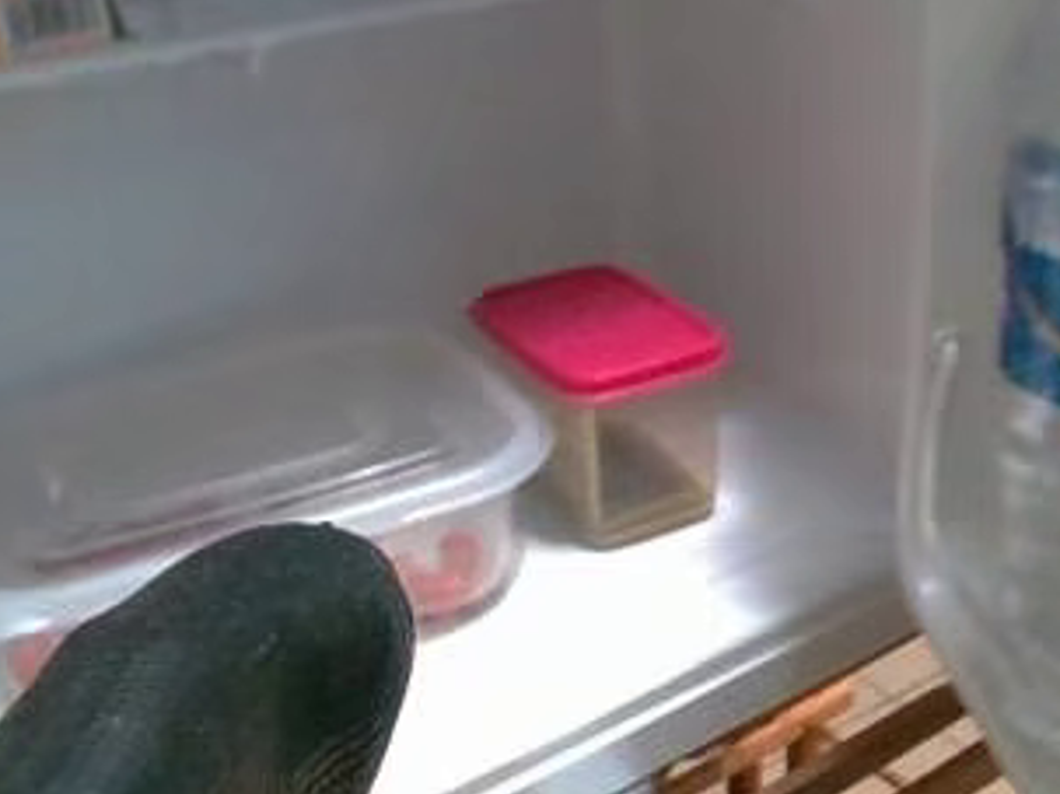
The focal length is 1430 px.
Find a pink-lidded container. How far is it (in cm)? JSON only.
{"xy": [624, 362], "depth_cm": 47.4}
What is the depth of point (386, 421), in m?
0.473
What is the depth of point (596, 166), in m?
0.564
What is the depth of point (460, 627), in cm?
46.1
